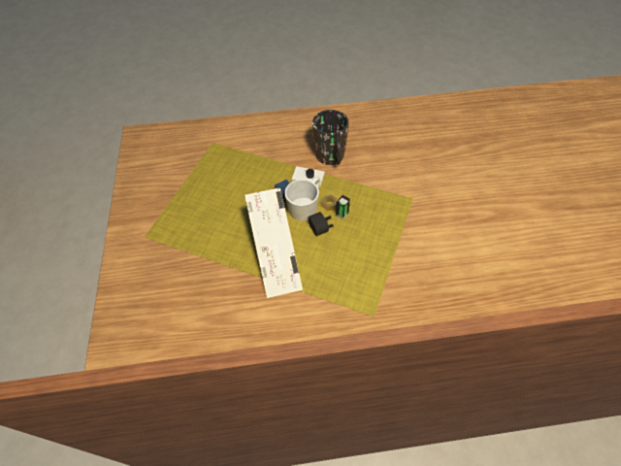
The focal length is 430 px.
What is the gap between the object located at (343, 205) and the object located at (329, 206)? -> 1.1 cm
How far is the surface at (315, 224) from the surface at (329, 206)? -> 7.4 cm
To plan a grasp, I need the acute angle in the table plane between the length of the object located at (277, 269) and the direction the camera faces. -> 12 deg
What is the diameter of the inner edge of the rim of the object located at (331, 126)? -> 7.6 cm
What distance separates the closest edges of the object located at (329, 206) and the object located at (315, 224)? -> 2.2 cm
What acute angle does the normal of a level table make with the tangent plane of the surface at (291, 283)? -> 60 deg
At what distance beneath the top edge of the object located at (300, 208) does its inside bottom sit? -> 5.8 cm
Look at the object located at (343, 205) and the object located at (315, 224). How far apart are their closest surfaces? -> 2.0 cm
